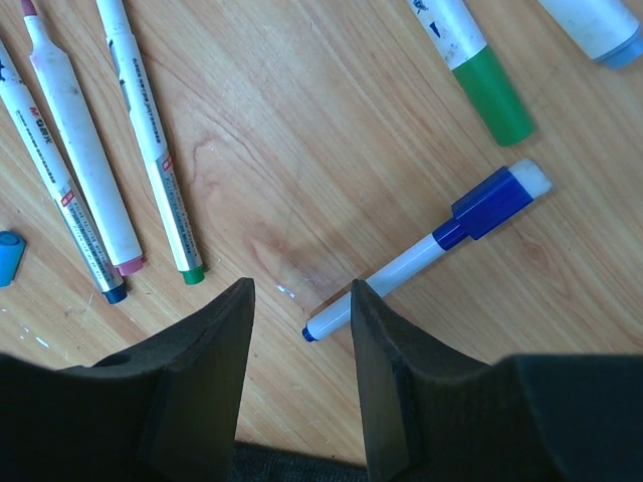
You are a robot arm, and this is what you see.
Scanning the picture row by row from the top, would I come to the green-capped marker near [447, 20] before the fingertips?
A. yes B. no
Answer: A
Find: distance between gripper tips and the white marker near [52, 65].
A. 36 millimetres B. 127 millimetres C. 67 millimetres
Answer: B
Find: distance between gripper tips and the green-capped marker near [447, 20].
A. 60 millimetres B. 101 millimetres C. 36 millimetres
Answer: B
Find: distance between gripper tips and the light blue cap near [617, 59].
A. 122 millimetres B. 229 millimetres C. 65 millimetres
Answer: A
